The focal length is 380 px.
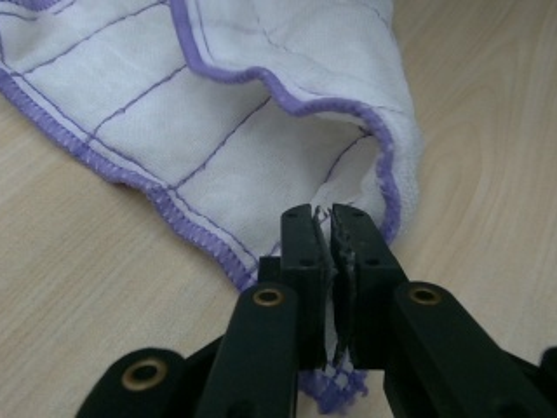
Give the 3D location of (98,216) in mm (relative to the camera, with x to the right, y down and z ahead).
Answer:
(-63, 3, 134)

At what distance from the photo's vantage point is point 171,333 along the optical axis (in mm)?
116

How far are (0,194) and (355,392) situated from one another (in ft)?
0.441

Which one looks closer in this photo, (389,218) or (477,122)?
(389,218)

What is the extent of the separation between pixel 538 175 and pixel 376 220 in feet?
0.319

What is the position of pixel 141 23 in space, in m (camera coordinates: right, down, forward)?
(-0.063, -0.086, 0.177)

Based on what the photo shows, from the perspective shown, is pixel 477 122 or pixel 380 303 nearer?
pixel 380 303

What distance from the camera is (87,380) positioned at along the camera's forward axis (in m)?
0.108

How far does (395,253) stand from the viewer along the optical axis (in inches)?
5.25

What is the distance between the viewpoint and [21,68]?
0.523 ft

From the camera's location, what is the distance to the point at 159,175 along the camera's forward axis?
0.469 ft

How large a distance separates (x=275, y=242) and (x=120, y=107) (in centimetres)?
9.1

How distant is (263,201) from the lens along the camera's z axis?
0.131 metres

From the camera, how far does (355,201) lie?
11.6cm

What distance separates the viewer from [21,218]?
0.132m

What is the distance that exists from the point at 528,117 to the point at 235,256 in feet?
0.513

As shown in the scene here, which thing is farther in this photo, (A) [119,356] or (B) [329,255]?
(A) [119,356]

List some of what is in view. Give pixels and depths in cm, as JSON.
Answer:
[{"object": "cloth", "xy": [228, 105], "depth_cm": 16.0}]
